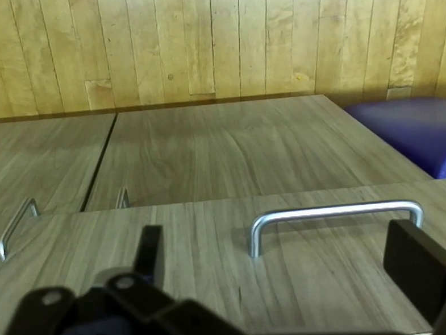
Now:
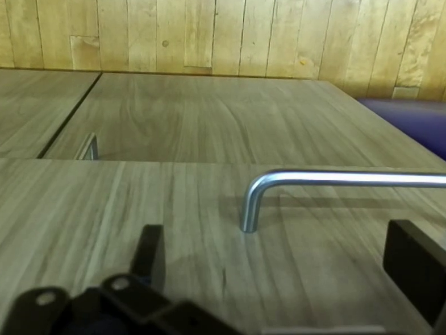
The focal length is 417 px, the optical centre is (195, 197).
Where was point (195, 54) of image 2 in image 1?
[199, 83]
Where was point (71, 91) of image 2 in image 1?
[94, 137]
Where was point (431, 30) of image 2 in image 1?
[416, 33]
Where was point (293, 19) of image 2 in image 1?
[285, 40]
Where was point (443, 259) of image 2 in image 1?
on the gripper
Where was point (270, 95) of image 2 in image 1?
[270, 118]
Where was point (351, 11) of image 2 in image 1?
[338, 26]
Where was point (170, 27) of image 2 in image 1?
[173, 62]
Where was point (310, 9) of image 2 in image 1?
[299, 30]
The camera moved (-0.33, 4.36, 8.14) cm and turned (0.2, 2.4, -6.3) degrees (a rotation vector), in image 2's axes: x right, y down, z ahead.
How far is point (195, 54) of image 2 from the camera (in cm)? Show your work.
Same point in image 1: (199, 83)
Lens distortion: small
Corrected for the turn = (199, 83) rotated by (-0.2, -2.4, 6.3) degrees = (194, 85)
Shift in y = 85 - 54 = 31 px
Pixels from centre = 85 - 197 = -112 px
Depth = (focal length * move down - pixels from centre * move ahead) / shift = (417 * 4.36 - (-112) * 8.14) / 31 = (1818.12 - (-911.68)) / 31 = 2729.8 / 31 = 88.1 cm
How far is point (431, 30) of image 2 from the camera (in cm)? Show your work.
Same point in image 1: (416, 33)
Lens distortion: small
Corrected for the turn = (416, 33) rotated by (-0.2, -2.4, 6.3) degrees = (410, 62)
Shift in y = 62 - 30 = 32 px
Pixels from centre = 62 - 197 = -135 px
Depth = (focal length * move down - pixels from centre * move ahead) / shift = (417 * 4.36 - (-135) * 8.14) / 32 = (1818.12 - (-1098.9)) / 32 = 2917.02 / 32 = 91.2 cm
